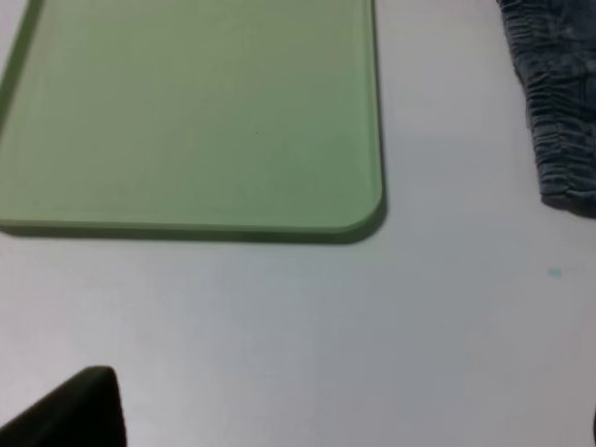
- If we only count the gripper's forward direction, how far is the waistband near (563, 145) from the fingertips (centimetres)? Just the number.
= 26.9
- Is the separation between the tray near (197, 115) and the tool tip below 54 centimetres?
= yep
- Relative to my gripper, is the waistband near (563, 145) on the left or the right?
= right
